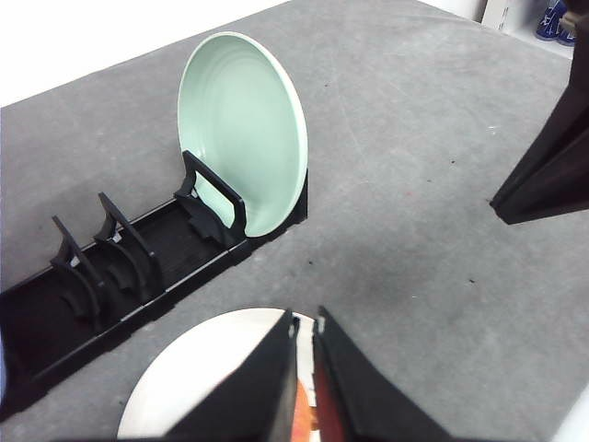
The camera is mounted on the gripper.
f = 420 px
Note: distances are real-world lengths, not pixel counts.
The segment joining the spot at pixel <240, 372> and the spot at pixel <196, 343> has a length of 12 inches.
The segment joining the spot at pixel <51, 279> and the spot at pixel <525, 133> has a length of 24 inches.
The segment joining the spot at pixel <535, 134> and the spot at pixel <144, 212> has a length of 21 inches.
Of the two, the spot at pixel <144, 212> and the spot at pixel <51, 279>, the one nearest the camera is the spot at pixel <51, 279>.
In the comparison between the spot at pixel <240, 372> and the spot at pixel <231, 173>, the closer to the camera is the spot at pixel <240, 372>.
